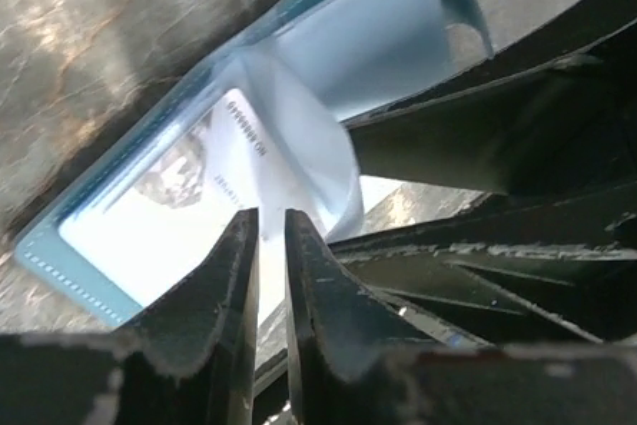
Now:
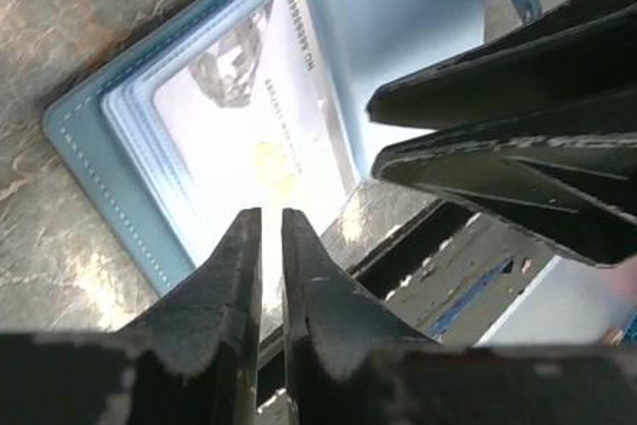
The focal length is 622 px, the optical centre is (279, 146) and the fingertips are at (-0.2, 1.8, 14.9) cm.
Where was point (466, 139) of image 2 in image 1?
[405, 242]
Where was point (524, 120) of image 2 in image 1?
[464, 226]
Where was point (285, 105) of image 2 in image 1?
[240, 190]
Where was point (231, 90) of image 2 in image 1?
[180, 194]
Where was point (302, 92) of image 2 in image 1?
[256, 175]
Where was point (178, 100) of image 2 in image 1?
[131, 211]
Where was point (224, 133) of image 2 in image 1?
[179, 225]
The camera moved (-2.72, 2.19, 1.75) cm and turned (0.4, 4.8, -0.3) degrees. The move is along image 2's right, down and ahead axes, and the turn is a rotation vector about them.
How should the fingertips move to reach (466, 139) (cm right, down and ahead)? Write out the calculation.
Match in image 1: (405, 242)
Lens distortion: small
Without the rotation = (405, 242) rotated by (-0.4, -4.8, 0.3) degrees = (351, 246)
Parallax in x = 351 − 466 = -115 px
Pixels from centre = 351 − 279 = 72 px
Depth = (focal length × move right − pixels from centre × move ahead) / parallax = (622 × (-2.72) − 72 × 1.75) / (-115) = (-1691.84 − 126) / (-115) = -1817.84 / (-115) = 15.8 cm
Right of the camera = (x − centre x) × depth / focal length = (466 − 279) × 15.8 / 622 = 4.8 cm
Down from the camera = (y − centre y) × depth / focal length = (139 − 146) × 15.8 / 622 = -0.2 cm
Offset = (right, down, depth) − fingertips = (4.8, -0.2, 15.8) − (-0.2, 1.8, 14.9) = (5.0, -2.0, 0.9) cm
Would the fingertips close on that exact spot? no
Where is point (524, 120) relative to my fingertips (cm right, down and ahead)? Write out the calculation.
Match in image 1: (464, 226)
Lens distortion: small
Without the rotation = (464, 226) rotated by (-0.4, -4.8, 0.3) degrees = (408, 230)
Parallax in x = 408 − 524 = -116 px
Pixels from centre = 408 − 279 = 129 px
Depth = (focal length × move right − pixels from centre × move ahead) / parallax = (622 × (-2.72) − 129 × 1.75) / (-116) = (-1691.84 − 225.75) / (-116) = -1917.59 / (-116) = 16.5 cm
Right of the camera = (x − centre x) × depth / focal length = (524 − 279) × 16.5 / 622 = 6.5 cm
Down from the camera = (y − centre y) × depth / focal length = (120 − 146) × 16.5 / 622 = -0.7 cm
Offset = (right, down, depth) − fingertips = (6.5, -0.7, 16.5) − (-0.2, 1.8, 14.9) = (6.7, -2.5, 1.6) cm
Would the fingertips close on that exact spot? no
